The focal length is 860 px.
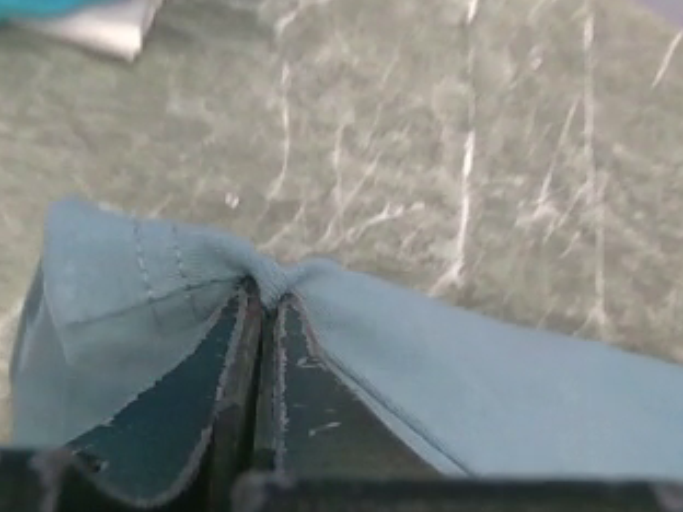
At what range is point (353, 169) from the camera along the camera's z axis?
50.6cm

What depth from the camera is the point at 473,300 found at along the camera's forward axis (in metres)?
0.526

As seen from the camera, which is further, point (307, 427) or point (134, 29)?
point (134, 29)

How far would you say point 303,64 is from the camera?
19.87 inches

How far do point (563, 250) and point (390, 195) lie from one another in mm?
130

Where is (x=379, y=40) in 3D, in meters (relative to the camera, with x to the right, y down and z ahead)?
(0.024, -0.136, 0.534)

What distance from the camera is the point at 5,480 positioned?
0.111ft

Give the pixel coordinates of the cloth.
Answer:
[657,421]

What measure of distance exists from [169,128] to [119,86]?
0.114ft

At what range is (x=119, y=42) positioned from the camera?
0.438m

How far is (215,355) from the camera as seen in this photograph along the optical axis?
11.0 cm

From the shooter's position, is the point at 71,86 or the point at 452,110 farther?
the point at 452,110

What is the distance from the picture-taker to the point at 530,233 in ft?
1.822

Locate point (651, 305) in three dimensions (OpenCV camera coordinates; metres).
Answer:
(0.209, 0.033, 0.589)

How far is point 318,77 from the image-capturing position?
50.8 centimetres

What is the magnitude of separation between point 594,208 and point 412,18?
0.582ft

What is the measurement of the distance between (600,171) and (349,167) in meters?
0.195

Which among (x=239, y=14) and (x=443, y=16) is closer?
(x=239, y=14)
